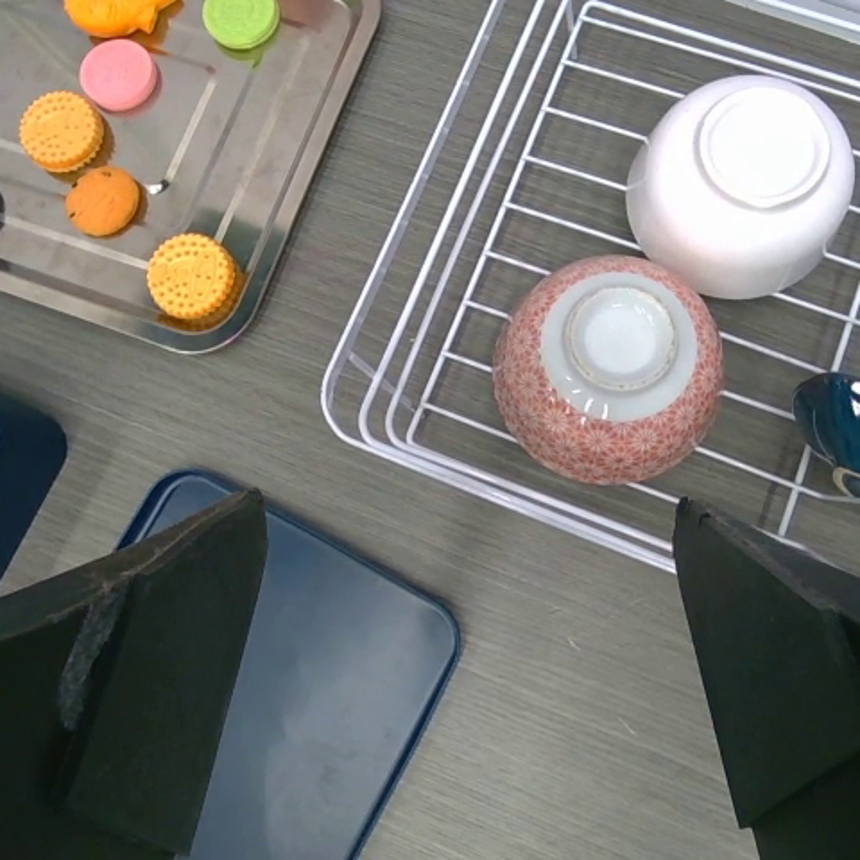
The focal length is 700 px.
(1) Which way do we move the white bowl located at column 740, row 180 to line it up with the gripper, right or left in the photo?
Solution: left
(2) Should the gripper move right or left so that it ends up farther from the orange cookie located at column 60, row 129?
Solution: right
(3) On which side of the pink patterned bowl located at column 610, row 357 does the gripper appear in the picture, right or left?
Solution: left
(4) The white bowl located at column 740, row 180 won't move. To reach it, does the pink patterned bowl located at column 610, row 357 go up or down in the image?
Solution: up
(5) After a forward step of 90 mm, would the gripper's fingertips sit short of the pink patterned bowl located at column 610, row 357?
Solution: yep
(6) Where is the orange cookie located at column 60, row 129 vertically in the frame compared to the pink patterned bowl located at column 610, row 357, up or down?
Solution: up
